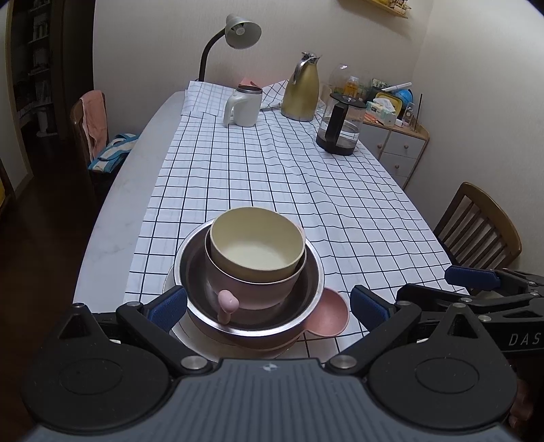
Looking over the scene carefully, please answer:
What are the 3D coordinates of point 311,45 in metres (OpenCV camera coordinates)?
(0.218, -0.936, 1.059)

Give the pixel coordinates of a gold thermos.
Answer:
[301,90]

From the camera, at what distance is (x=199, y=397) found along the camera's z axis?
46 mm

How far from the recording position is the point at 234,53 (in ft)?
3.43

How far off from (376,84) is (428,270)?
1.24 metres

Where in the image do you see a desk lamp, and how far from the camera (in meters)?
(238,34), 0.761 meters

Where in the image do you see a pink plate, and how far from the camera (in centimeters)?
[332, 315], 31.6 centimeters

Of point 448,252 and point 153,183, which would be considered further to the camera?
point 448,252

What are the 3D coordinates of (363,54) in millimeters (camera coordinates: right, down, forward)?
(527, -957, 1108)

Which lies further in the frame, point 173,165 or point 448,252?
point 448,252

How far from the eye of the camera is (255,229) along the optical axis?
32.4 centimetres

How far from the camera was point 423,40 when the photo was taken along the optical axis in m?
1.03

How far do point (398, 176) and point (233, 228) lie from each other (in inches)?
53.52

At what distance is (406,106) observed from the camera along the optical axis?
3.929 feet

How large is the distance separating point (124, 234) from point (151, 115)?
3.454 ft

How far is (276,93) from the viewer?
106.5cm

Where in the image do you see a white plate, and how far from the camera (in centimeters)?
(190, 340), 27.8 centimeters

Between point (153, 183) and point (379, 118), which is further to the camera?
point (379, 118)

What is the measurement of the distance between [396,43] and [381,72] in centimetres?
22.3

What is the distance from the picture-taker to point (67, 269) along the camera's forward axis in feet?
3.46

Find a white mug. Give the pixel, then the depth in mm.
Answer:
(243, 105), 756 mm

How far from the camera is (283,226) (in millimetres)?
324

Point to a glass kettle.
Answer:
(340,124)
